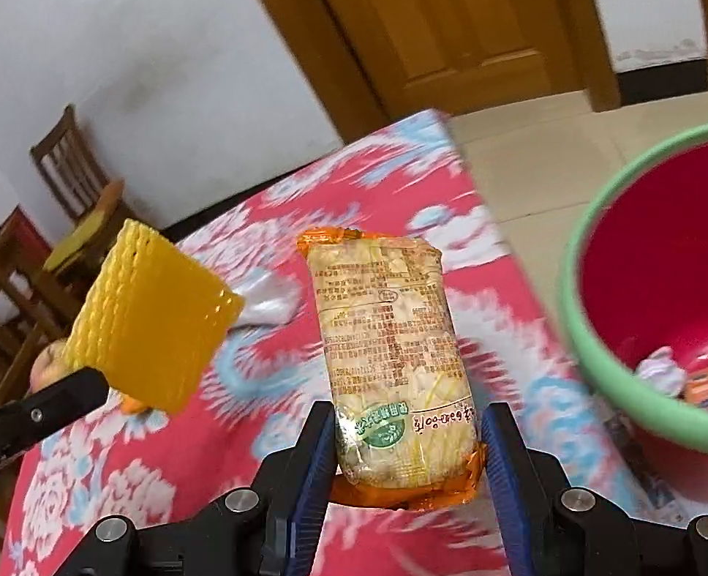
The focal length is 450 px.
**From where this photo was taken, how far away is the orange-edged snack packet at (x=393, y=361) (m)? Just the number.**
0.124

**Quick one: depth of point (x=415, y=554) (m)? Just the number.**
0.155

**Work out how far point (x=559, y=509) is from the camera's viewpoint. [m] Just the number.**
0.070

